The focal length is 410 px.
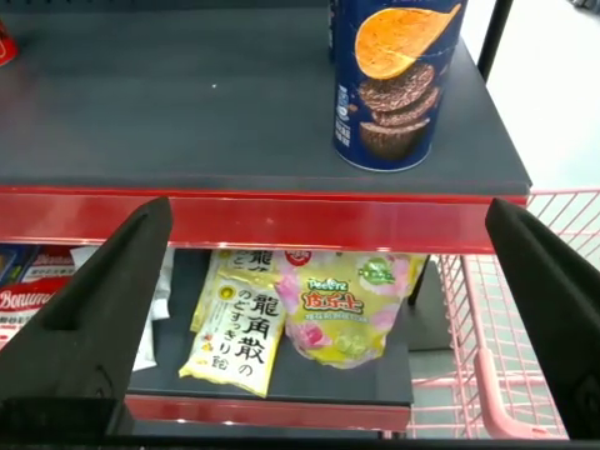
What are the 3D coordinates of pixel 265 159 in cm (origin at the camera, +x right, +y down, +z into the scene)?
(-2.4, -4.3, 27.1)

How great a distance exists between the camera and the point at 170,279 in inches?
27.25

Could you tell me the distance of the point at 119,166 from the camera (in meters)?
0.27

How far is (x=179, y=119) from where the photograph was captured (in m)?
0.31

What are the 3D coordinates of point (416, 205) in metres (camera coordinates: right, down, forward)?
(0.071, -0.012, 0.257)

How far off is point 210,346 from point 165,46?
40.3 centimetres

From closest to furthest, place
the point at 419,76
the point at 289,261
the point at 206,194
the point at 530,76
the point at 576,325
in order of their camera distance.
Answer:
the point at 576,325 < the point at 419,76 < the point at 206,194 < the point at 289,261 < the point at 530,76

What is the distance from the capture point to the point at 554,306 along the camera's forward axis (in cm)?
9.4

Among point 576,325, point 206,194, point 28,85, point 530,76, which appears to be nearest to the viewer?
point 576,325

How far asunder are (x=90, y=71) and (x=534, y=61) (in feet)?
8.53

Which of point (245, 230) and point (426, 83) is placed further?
point (245, 230)

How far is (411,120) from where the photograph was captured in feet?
0.77

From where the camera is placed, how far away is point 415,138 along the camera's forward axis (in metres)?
0.25

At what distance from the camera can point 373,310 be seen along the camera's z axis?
51.3 cm

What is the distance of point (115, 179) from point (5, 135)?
0.11m

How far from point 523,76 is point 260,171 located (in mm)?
2454

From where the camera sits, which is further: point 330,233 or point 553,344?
point 330,233

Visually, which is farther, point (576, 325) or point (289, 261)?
point (289, 261)

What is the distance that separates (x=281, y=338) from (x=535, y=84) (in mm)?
2225

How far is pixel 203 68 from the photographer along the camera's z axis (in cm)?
37.0

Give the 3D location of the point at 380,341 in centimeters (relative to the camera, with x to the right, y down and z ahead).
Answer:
(10.8, 16.1, 56.7)

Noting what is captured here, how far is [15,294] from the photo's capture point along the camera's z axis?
0.64m

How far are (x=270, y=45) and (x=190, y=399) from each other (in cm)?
47.1
